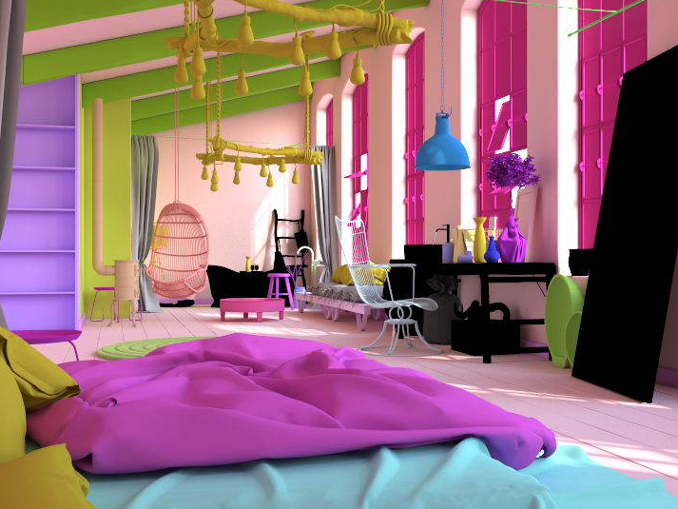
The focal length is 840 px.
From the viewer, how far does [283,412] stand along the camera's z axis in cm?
266

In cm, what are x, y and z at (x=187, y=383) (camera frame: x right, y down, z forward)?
(-56, 48, 315)

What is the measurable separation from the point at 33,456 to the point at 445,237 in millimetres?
7593

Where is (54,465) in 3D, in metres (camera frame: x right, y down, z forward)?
(-0.70, 0.52, 2.10)

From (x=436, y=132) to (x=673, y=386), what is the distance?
10.8ft

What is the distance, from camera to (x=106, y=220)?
11.8 metres

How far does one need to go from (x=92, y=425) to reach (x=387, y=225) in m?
9.16

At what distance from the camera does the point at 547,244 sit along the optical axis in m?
7.20

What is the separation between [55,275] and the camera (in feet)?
32.2

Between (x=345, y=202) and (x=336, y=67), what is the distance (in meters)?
2.21

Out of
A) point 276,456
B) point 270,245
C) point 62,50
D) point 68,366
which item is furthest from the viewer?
point 270,245

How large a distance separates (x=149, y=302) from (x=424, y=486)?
11272mm

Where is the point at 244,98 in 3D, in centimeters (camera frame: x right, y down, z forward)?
(-172, -285, 1544)

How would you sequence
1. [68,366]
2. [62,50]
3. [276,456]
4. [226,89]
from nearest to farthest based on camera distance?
[276,456] → [68,366] → [62,50] → [226,89]

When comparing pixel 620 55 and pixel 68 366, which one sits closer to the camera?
pixel 68 366

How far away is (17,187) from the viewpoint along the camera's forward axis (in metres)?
9.70

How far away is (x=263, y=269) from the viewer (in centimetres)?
1570

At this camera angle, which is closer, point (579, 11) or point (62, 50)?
point (579, 11)

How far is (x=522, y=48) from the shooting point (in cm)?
811

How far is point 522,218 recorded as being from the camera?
7.48 meters

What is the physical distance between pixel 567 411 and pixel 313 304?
9.34m

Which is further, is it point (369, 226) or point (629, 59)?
point (369, 226)

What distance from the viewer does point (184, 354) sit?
3.55 m
